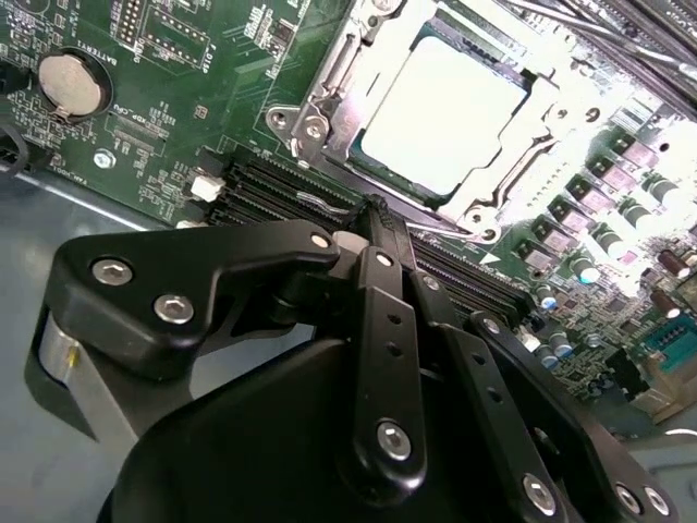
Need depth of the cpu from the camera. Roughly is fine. 6 inches
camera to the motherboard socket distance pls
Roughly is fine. 6 inches
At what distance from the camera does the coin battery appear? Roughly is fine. 6 inches
